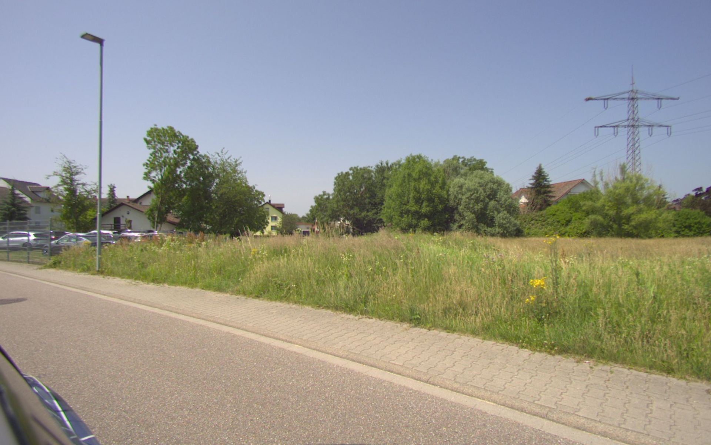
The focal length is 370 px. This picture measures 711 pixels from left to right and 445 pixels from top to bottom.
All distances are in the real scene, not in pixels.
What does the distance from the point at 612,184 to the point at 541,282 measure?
51297 millimetres

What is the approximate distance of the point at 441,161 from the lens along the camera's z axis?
55.7 meters

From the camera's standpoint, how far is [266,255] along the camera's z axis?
29.8ft

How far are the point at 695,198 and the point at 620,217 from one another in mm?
43527

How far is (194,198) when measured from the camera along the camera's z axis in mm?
54024

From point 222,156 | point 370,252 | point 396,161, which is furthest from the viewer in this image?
point 222,156

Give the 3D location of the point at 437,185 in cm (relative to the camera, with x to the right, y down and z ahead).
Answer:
(1136, -452, 4772)

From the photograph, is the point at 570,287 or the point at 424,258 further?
the point at 424,258

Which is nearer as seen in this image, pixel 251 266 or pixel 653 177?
pixel 251 266

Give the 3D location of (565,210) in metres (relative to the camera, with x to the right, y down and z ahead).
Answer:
(32.80, -1.64, 56.22)

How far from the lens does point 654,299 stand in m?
4.39

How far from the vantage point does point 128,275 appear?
11018 millimetres

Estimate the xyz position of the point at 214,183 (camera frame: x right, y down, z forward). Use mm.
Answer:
(-20236, -5572, 55236)

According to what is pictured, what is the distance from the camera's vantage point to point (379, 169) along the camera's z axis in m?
54.6

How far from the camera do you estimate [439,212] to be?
146 ft

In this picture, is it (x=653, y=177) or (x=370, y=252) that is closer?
(x=370, y=252)

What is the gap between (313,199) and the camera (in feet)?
186

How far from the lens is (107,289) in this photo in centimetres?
911

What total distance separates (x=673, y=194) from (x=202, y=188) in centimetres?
6248

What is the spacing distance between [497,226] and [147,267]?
134 ft

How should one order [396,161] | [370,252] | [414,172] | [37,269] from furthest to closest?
[396,161] → [414,172] → [37,269] → [370,252]

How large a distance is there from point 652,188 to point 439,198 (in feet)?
84.6

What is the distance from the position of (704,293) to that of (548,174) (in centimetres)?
6303
